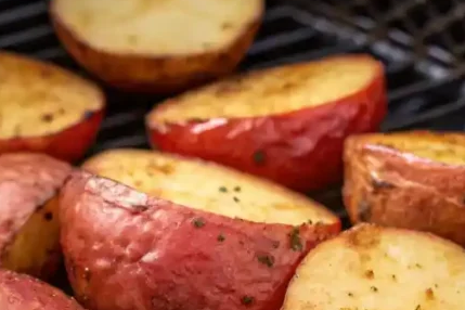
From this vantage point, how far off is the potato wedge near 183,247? about 42.2 cm
